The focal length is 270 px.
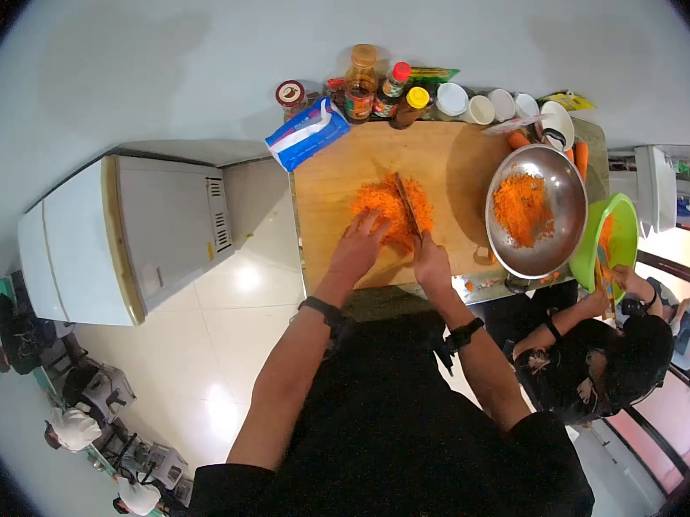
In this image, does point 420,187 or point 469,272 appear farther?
point 469,272

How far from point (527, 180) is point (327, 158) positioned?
1.838ft

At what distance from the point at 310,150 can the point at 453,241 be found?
43.4 cm

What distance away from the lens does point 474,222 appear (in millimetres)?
649

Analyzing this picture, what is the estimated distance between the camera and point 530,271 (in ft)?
2.22

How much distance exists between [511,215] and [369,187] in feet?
1.36

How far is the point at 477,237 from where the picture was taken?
66.2 centimetres

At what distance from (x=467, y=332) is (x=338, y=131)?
1.608 feet

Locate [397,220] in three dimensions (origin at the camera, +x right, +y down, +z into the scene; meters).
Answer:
(0.117, -0.086, 0.587)

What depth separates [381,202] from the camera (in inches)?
22.99

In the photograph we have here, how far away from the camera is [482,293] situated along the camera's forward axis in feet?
2.38

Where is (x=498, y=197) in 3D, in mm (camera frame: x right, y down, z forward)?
(417, -164, 620)

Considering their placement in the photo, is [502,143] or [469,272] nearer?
[502,143]

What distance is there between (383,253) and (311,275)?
0.623 feet

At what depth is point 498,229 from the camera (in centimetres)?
64.5

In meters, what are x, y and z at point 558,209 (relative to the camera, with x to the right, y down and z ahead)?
(0.637, -0.141, 0.592)

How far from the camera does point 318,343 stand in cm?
39.0

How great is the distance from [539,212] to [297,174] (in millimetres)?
687

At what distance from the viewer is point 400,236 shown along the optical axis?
0.61 meters

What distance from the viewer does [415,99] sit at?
0.42 meters
